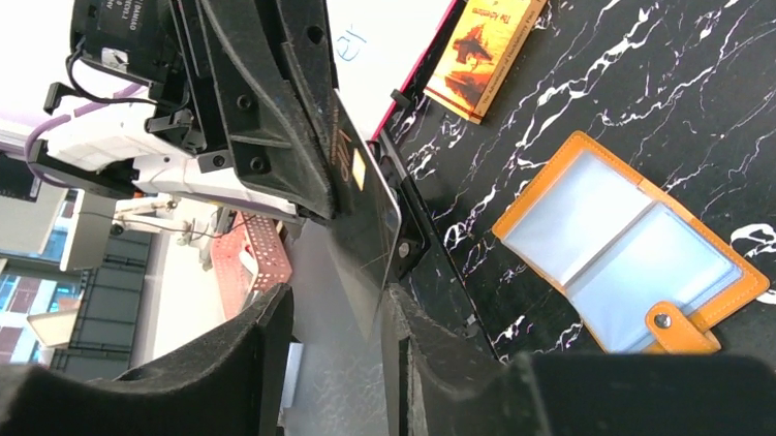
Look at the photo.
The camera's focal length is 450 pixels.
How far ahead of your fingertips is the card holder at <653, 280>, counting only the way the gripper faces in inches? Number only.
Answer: 3.2
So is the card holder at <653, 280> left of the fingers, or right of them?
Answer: right
